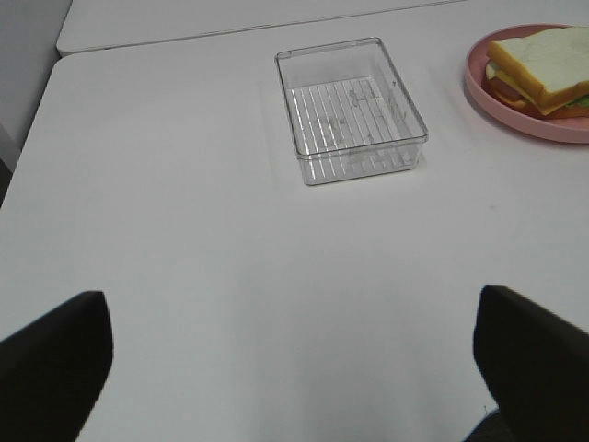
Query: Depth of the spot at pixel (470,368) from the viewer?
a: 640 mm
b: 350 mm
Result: b: 350 mm
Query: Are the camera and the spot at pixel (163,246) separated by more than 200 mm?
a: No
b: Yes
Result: b: Yes
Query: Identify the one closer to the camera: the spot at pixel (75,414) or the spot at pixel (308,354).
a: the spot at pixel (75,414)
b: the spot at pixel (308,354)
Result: a: the spot at pixel (75,414)
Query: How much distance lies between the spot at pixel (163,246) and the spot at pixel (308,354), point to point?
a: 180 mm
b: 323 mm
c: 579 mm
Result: a: 180 mm
